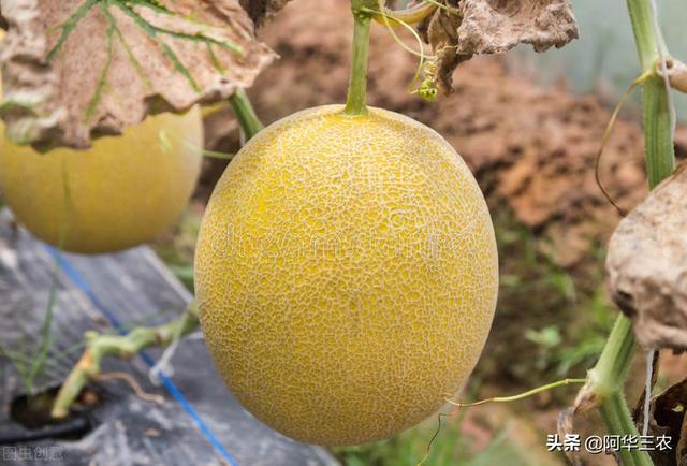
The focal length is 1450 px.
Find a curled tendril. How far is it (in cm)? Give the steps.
Pixel: (427, 83)
Edge pixels: (426, 100), (430, 61)
Size in the image = √((430 − 426)² + (100 − 61)²) = 39 px
Actual size ≈ 1.9 cm
Distance from the camera = focal length × actual size ÷ size in the image = 1450 × 1.9 ÷ 39 = 70.6 cm
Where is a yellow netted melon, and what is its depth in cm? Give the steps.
Pixel: (347, 276)
Edge pixels: (331, 443), (360, 118)
Size in the image = √((360 − 331)² + (443 − 118)²) = 326 px
Actual size ≈ 16.0 cm
Distance from the camera = focal length × actual size ÷ size in the image = 1450 × 16.0 ÷ 326 = 71.2 cm
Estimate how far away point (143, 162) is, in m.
0.994
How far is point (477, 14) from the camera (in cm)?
68.3
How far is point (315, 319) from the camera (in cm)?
69.7
